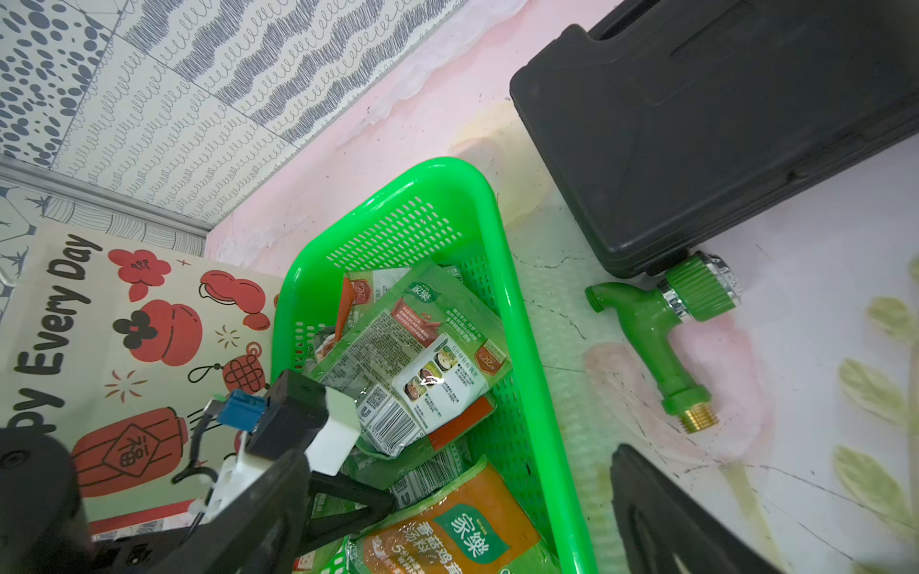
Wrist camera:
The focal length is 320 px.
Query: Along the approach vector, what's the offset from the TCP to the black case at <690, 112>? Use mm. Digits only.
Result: 156
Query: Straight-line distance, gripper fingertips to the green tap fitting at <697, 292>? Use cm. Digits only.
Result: 18.5
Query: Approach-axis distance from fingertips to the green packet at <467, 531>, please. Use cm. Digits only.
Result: 5.8
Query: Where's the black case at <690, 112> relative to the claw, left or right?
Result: right
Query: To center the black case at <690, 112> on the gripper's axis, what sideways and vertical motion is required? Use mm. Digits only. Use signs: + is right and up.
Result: [142, 86]
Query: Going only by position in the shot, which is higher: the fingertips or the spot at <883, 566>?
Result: the fingertips
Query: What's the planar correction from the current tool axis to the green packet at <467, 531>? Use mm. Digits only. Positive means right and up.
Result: [7, -144]
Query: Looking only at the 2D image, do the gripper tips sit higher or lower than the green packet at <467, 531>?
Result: higher
